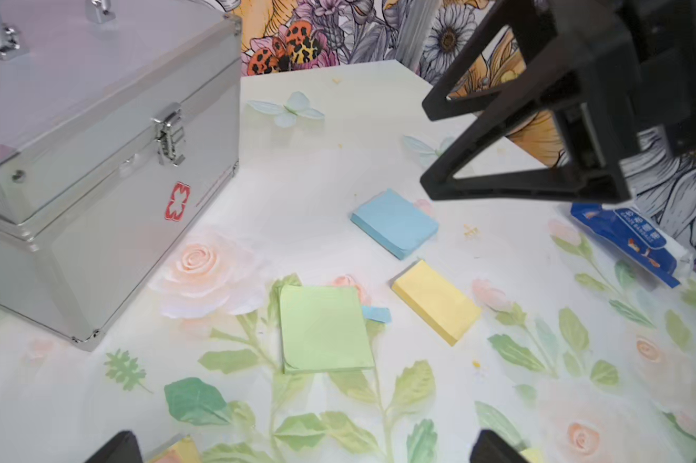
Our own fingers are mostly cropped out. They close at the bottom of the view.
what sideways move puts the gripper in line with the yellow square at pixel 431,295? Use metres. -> right 0.12 metres
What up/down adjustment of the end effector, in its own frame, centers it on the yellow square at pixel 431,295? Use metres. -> down 0.11 metres
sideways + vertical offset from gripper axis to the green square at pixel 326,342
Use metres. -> right 0.01 metres and down 0.12 metres
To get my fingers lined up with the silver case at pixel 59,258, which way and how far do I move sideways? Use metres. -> left 0.15 metres
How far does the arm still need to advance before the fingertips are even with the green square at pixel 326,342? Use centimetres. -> ~18 centimetres
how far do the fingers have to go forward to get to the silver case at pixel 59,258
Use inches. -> ~5 inches
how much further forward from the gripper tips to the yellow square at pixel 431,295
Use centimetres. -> ~24 centimetres
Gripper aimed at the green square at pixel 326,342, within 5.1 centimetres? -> no
